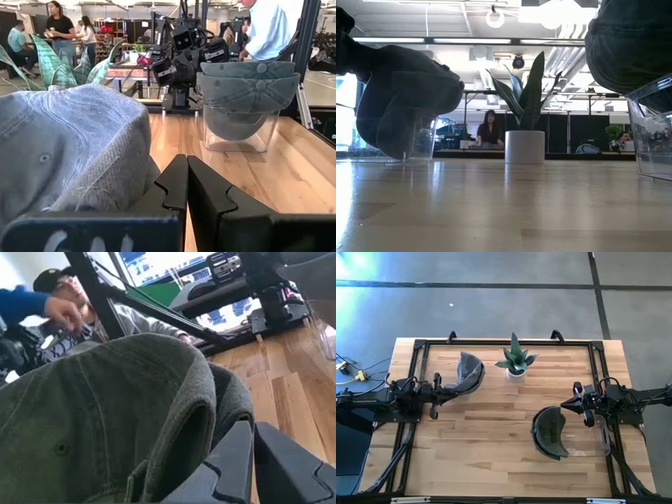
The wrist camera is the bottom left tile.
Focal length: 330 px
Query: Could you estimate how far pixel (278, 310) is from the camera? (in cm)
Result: Around 69.3 centimetres
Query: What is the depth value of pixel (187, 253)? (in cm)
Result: Around 335.6 centimetres
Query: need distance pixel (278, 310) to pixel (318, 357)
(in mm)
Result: Around 221 millimetres
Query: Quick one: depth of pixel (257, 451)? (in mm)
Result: Around 90 millimetres
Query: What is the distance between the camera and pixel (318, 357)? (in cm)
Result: Around 50.5 centimetres
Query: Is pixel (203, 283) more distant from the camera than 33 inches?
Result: Yep
